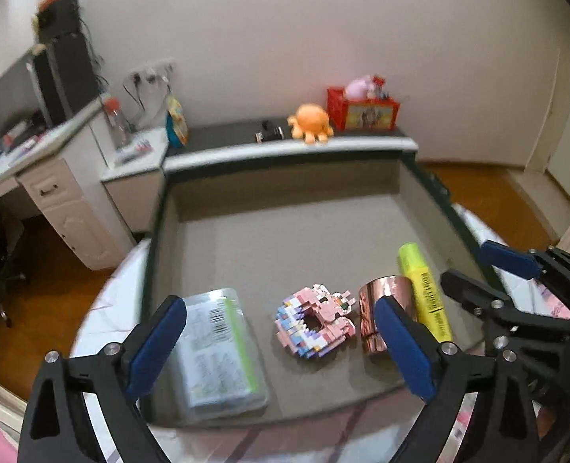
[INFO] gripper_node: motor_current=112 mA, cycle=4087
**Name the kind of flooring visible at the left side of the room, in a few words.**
Brown wood-look flooring

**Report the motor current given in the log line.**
112 mA

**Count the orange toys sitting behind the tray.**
There is one orange toy behind the tray.

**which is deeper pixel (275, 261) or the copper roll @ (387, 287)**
pixel (275, 261)

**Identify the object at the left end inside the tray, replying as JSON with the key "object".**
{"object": "clear plastic container with a green edge"}

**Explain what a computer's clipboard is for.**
It temporarily holds copied or cut data so that it can be pasted elsewhere.

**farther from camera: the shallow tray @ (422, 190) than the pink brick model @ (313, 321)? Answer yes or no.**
Yes

